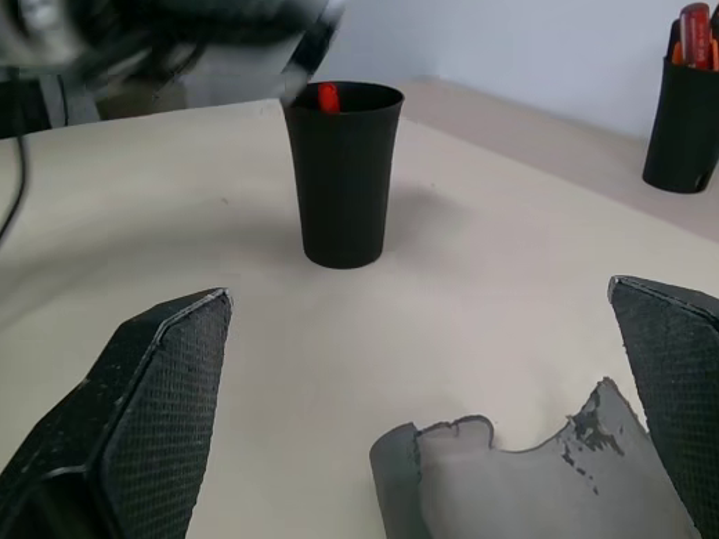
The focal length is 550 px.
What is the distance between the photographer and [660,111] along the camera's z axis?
1.676ft

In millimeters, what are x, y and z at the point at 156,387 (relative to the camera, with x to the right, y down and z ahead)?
(-26, 15, 69)

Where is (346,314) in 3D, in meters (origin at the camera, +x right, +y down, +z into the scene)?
(-0.008, 0.029, 0.345)

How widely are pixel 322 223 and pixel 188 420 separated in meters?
0.299

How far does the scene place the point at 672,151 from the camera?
0.510m

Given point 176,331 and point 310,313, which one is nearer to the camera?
point 176,331

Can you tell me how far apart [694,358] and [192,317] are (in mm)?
73

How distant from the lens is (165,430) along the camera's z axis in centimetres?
7.0

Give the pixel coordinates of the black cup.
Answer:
(343, 172)

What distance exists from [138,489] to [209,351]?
0.029 metres

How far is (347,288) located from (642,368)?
0.937 ft

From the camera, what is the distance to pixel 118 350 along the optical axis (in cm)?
7.0

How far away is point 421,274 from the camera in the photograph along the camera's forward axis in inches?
15.23

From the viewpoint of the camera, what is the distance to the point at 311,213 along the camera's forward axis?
1.217 ft

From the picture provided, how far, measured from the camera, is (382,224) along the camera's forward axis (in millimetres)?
397

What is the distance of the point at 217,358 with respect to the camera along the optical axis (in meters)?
0.095

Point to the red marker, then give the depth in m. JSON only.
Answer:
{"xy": [327, 96], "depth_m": 0.360}

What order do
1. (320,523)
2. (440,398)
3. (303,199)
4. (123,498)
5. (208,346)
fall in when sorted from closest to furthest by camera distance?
(123,498), (208,346), (320,523), (440,398), (303,199)

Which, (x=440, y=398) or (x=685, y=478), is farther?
(x=440, y=398)
